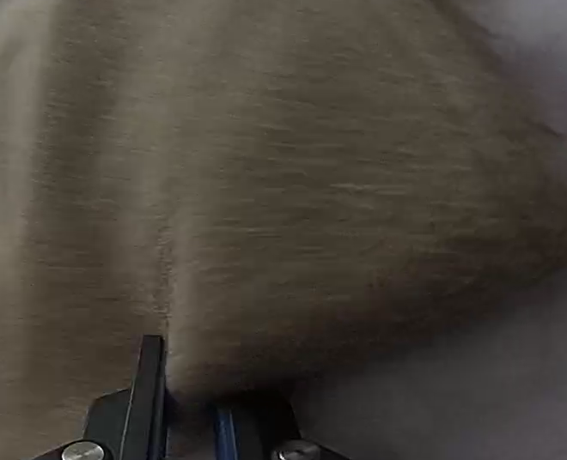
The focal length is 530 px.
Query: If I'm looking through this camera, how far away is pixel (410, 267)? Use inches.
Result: 3.4
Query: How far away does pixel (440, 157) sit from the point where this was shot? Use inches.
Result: 3.4
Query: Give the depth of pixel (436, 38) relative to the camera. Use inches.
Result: 3.7
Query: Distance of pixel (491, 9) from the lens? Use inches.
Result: 3.6
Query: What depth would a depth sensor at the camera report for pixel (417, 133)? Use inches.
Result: 3.5
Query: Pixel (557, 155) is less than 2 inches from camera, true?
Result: Nope
